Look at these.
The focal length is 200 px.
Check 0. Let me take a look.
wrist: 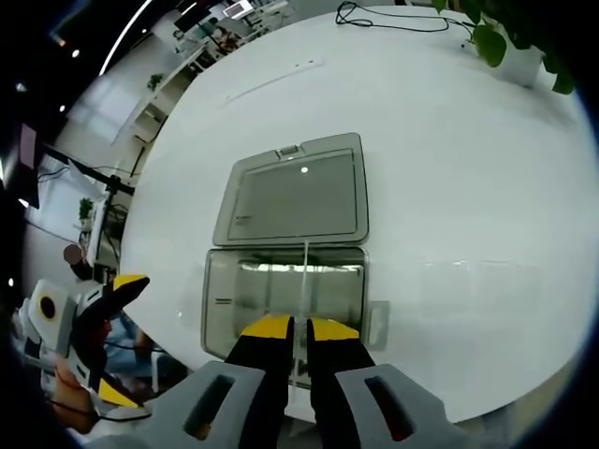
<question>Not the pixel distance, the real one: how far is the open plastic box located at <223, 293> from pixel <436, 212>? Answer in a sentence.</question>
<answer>I'd say 240 millimetres.</answer>
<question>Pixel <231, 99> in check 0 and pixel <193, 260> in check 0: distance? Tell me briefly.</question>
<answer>389 millimetres</answer>
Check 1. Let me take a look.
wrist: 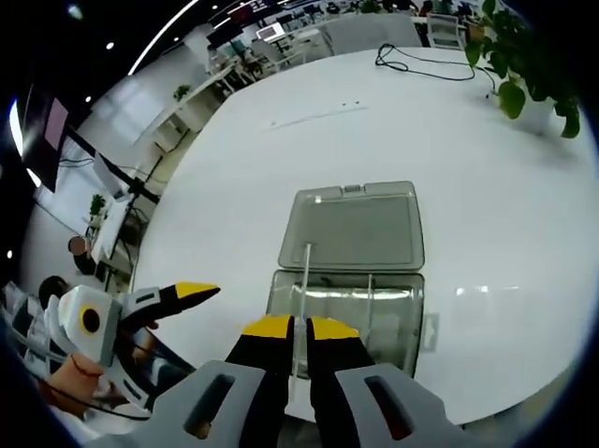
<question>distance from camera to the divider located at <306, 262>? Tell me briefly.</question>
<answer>213 millimetres.</answer>
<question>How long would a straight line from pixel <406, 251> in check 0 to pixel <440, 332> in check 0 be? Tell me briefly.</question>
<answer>Straight line: 84 millimetres.</answer>
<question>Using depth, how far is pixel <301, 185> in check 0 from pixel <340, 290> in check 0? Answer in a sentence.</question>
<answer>The distance is about 111 millimetres.</answer>
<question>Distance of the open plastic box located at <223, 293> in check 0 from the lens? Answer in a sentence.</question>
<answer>It's 206 millimetres away.</answer>
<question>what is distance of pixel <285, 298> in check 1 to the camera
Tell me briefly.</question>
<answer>Looks like 232 millimetres.</answer>
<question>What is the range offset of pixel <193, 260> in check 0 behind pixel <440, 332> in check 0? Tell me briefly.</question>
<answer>Roughly 150 millimetres farther from the camera.</answer>
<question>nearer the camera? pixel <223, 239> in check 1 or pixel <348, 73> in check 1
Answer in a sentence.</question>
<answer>Pixel <223, 239> in check 1 is nearer the lens.</answer>
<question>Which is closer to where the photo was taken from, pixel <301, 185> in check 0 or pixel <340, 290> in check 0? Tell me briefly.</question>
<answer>Pixel <340, 290> in check 0, it seems.</answer>
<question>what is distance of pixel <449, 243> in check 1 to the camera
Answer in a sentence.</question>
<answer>The camera is 190 millimetres from pixel <449, 243> in check 1.</answer>
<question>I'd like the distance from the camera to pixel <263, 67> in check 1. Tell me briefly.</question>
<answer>Around 2863 millimetres.</answer>
